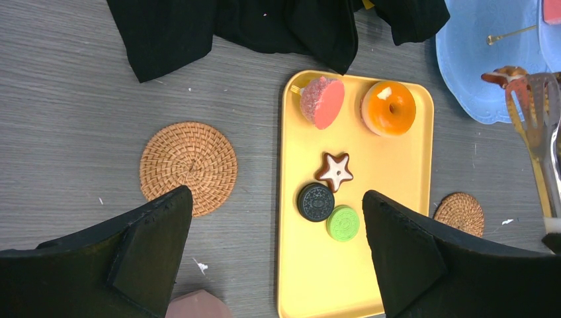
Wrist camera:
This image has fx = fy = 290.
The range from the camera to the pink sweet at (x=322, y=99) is 288 mm.
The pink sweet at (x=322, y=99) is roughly 47 mm across.
